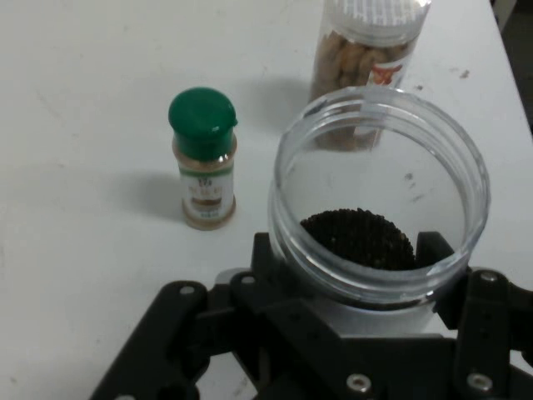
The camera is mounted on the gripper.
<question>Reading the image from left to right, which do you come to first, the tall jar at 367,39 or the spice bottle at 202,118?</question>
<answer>the spice bottle</answer>
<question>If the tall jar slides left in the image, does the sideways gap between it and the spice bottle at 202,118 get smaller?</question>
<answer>yes</answer>
